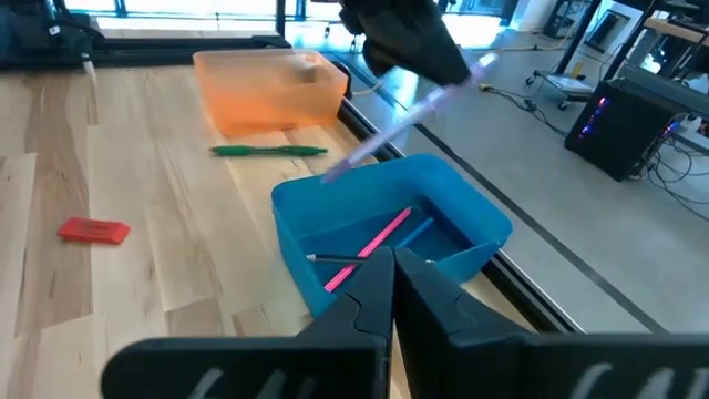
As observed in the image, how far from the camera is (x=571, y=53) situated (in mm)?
3428

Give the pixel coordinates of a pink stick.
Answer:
[371,248]

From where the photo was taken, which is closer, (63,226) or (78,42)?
(63,226)

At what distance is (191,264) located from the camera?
11.98 inches

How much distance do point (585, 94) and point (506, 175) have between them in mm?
1652

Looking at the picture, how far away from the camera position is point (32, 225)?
306 mm

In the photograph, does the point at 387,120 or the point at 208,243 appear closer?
the point at 208,243

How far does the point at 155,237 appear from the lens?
319 millimetres

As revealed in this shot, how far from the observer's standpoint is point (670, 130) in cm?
216.7

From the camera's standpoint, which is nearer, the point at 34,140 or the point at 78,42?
the point at 34,140

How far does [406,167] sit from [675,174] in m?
3.113

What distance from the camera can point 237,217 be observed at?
0.354 meters

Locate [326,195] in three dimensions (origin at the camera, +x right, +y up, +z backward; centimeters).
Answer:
(-3.3, 0.4, -34.1)

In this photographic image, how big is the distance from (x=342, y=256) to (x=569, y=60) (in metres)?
3.990

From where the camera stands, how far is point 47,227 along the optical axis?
306 millimetres

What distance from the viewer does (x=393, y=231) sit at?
1.233 ft

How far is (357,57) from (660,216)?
2.651 meters

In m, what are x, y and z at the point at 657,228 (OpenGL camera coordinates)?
(1.693, -0.166, -2.024)
